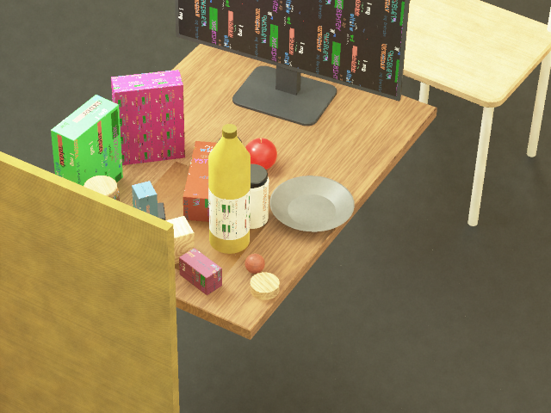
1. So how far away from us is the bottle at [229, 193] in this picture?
3.25m
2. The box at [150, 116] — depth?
3.50m
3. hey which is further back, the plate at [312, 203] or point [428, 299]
point [428, 299]
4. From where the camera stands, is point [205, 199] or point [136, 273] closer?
point [136, 273]
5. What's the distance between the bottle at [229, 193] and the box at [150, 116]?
0.36m
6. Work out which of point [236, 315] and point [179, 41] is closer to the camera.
point [236, 315]
